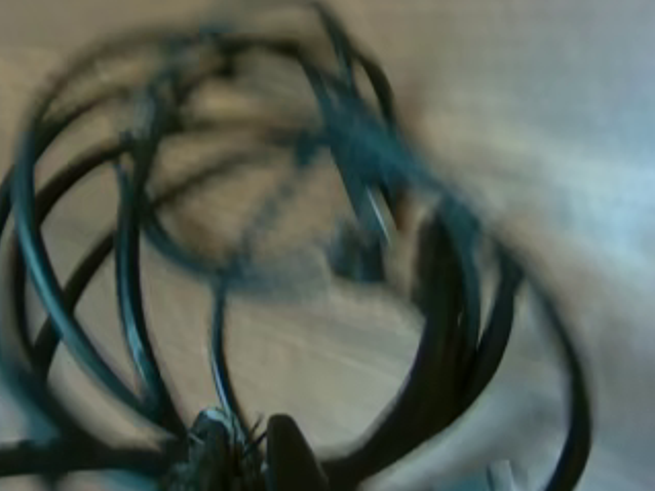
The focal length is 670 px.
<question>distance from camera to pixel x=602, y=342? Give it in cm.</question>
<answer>20.0 cm from the camera.</answer>
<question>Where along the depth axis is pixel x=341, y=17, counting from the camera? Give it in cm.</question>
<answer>The camera is 23.9 cm from pixel x=341, y=17.</answer>
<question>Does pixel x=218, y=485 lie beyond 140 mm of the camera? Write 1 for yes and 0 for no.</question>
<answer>0</answer>
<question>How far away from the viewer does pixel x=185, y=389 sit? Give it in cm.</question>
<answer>Depth: 27.1 cm.</answer>
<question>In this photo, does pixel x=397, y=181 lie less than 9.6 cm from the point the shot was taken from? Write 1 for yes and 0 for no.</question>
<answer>0</answer>
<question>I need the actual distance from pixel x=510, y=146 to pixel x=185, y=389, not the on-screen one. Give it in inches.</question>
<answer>~6.2 in</answer>
